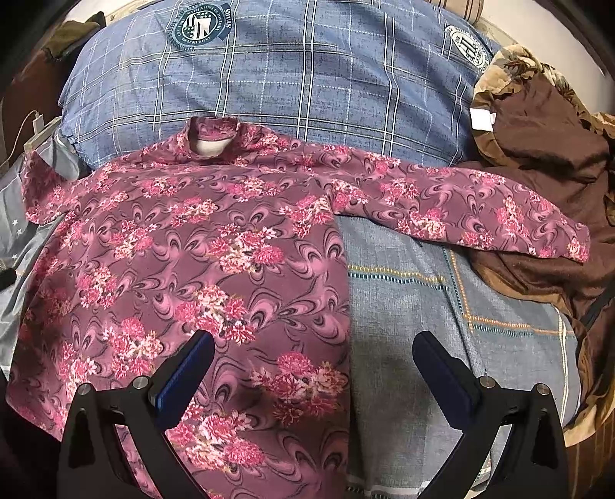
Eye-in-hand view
Q: If I'm looking through this camera, how far away is the surface at (x=439, y=398)?
A: 7.5 cm.
Q: If I'm looking through this camera, how far away is the surface at (x=481, y=137)?
A: 28.4 cm.
Q: If I'm looking through this camera, how far away is the surface at (x=130, y=127)?
A: 34.3 cm.
Q: If I'm looking through this camera, how far away is the surface at (x=270, y=82)?
A: 32.5 cm.
Q: If I'm looking through this camera, how far away is the surface at (x=354, y=157)?
A: 36.6 cm.
Q: If I'm looking through this camera, how far away is the surface at (x=261, y=301)?
A: 20.0 cm.
Q: What's the distance to the surface at (x=127, y=163) from the camera position?
A: 35.5 cm.
